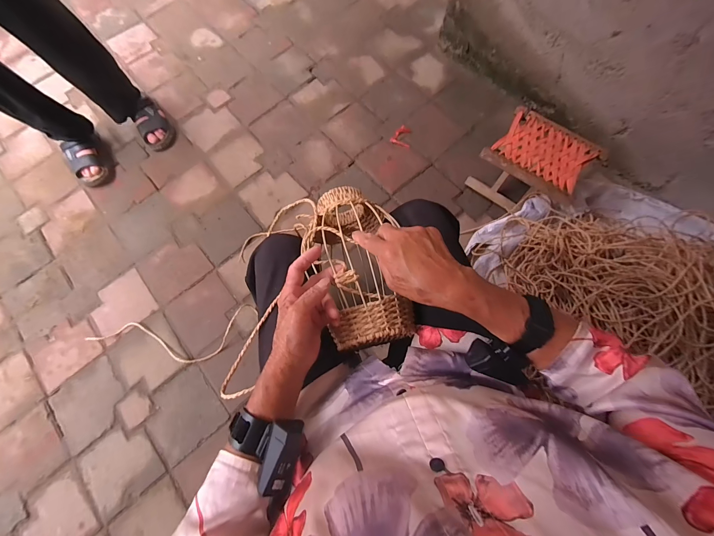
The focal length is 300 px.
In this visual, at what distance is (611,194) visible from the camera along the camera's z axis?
1036mm

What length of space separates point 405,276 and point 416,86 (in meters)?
1.179

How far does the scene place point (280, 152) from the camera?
3.808 ft

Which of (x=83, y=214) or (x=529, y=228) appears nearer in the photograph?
(x=529, y=228)

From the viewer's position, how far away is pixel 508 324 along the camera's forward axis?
32.3cm

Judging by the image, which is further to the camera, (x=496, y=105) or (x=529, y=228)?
(x=496, y=105)

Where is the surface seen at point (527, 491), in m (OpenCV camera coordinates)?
(0.119, 0.156, 0.212)

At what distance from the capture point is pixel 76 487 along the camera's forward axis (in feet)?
2.744

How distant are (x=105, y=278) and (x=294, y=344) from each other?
1043 mm

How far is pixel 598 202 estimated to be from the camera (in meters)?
1.057

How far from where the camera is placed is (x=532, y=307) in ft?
1.096

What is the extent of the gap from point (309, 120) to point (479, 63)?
71.5 centimetres

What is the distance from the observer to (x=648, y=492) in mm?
205

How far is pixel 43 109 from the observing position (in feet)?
3.232

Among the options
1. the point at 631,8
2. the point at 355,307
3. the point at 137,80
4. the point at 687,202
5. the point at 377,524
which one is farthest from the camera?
the point at 137,80

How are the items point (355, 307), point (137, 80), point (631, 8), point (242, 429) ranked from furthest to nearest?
point (137, 80) → point (631, 8) → point (355, 307) → point (242, 429)

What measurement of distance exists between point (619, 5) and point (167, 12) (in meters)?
1.773

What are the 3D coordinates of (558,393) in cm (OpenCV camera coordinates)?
(23.3, 14.5, 35.2)

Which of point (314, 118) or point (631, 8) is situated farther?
point (314, 118)

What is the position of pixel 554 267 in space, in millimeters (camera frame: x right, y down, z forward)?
(567, -2, 874)

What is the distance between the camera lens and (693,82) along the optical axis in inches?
31.02

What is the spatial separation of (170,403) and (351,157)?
3.246ft

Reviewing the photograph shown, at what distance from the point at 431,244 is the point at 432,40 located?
132.9 cm
